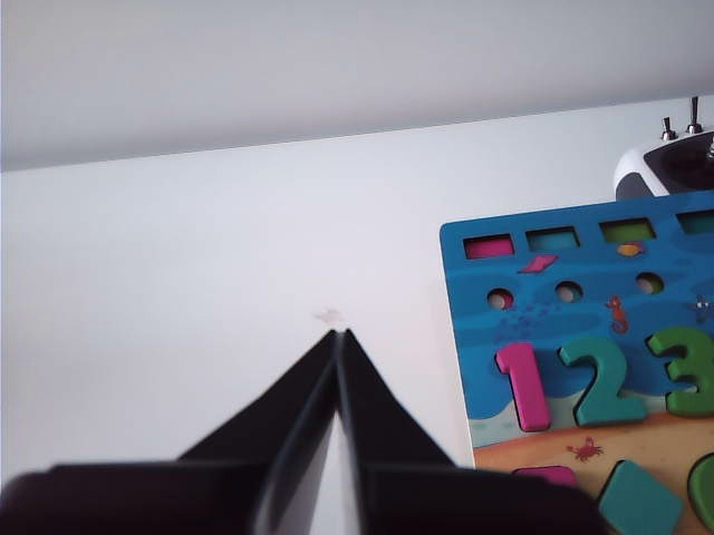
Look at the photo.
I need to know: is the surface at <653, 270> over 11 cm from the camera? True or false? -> true
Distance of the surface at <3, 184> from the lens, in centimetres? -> 58.2 cm
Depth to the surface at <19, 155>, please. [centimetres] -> 61.1 cm
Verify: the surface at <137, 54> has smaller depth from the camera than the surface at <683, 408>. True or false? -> false
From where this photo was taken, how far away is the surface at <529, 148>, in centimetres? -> 48.5 cm
